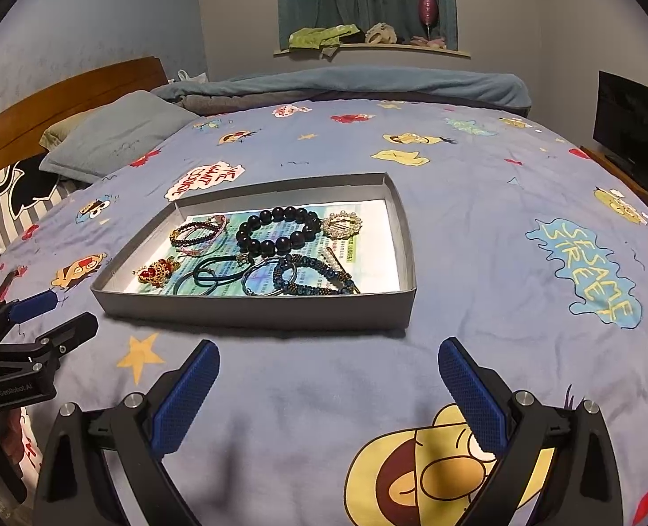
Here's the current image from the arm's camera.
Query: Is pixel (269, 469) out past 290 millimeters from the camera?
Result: No.
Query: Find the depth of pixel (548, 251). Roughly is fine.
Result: Approximately 211 millimeters.
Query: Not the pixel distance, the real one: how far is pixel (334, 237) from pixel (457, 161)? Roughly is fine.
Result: Approximately 304 millimeters.
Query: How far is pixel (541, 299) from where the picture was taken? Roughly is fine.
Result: Approximately 174 millimeters.
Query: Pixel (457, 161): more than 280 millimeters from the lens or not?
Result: Yes.
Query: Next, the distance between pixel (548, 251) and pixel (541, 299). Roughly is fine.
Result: Approximately 75 millimeters.
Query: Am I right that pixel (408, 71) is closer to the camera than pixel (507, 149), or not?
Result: No.
